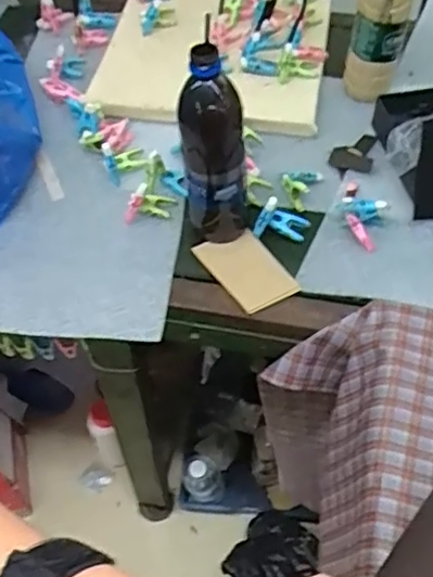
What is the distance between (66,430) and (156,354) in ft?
1.391

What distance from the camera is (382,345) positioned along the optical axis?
2.033ft

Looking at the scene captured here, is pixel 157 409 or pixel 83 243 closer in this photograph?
pixel 83 243

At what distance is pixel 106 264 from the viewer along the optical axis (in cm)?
70.7

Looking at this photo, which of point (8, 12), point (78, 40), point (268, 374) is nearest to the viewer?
point (268, 374)

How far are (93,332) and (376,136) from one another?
1.446 ft

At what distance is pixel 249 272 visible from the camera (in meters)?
0.706

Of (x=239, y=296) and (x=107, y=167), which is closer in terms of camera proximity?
(x=239, y=296)

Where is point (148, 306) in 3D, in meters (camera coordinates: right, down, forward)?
(-0.069, 0.018, 0.667)

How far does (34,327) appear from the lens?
0.646 metres

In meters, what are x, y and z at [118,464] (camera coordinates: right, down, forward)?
(-0.198, 0.358, 1.336)

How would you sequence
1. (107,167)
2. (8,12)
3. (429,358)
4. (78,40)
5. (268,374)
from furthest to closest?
(8,12) > (78,40) > (107,167) > (268,374) > (429,358)

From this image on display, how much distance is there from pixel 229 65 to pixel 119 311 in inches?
16.20

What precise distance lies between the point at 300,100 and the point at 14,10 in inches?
20.01

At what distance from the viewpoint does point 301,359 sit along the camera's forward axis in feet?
2.180

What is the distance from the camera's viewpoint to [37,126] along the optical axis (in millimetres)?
784

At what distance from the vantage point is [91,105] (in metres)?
0.816

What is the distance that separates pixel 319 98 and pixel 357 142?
0.096 m

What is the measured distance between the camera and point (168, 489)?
51.01 inches

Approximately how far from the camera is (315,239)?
28.87 inches

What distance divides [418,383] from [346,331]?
0.306 ft

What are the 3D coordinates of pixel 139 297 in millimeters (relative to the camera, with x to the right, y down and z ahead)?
(-79, 9, 677)
